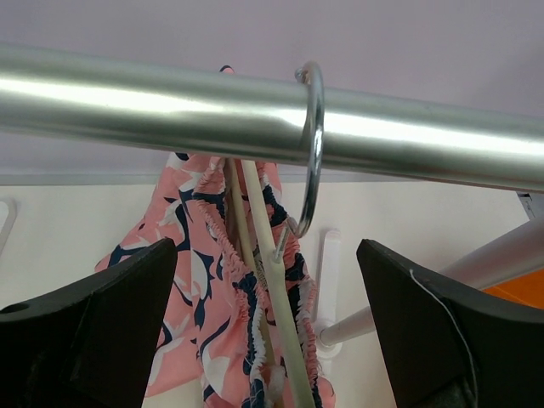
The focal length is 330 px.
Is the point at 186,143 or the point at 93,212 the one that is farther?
the point at 93,212

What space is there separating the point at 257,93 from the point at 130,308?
7.4 cm

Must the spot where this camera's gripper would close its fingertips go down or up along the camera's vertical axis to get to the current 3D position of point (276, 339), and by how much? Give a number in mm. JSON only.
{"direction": "down", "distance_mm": 45}

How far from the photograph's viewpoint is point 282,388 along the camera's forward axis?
0.147m

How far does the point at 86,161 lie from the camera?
571 millimetres

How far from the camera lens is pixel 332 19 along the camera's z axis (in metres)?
0.378

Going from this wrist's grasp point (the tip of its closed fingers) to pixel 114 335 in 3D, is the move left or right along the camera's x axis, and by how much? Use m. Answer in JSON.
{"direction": "left", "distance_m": 0.042}

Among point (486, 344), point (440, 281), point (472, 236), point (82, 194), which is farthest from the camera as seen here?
point (472, 236)

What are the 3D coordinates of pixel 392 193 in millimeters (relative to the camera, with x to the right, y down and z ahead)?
(240, -28, 668)

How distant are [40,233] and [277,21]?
1.592 ft

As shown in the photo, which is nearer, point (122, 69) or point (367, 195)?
point (122, 69)

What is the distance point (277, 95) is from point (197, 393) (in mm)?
490

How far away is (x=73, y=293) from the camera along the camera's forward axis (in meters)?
0.085

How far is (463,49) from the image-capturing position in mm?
433

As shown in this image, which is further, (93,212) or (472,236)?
(472,236)

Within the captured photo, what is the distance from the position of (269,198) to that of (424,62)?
14.96 inches

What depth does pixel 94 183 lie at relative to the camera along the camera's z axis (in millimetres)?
591

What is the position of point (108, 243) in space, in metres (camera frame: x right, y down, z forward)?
(-0.270, 0.060, 0.539)

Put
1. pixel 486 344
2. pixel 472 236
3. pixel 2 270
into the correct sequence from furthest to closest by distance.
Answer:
pixel 472 236, pixel 2 270, pixel 486 344

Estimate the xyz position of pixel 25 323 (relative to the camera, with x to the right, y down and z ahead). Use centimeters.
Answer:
(-4.4, 2.1, 5.8)

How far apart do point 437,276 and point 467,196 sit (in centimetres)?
69.7

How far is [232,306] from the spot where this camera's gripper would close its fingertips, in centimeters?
6.9

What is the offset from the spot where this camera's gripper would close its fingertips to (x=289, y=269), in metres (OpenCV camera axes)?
(0.011, 0.014, 0.029)

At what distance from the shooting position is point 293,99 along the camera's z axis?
3.06 inches

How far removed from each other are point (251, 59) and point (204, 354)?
34.4 cm

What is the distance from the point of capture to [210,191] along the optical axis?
7.86 inches

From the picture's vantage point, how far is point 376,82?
0.470 meters
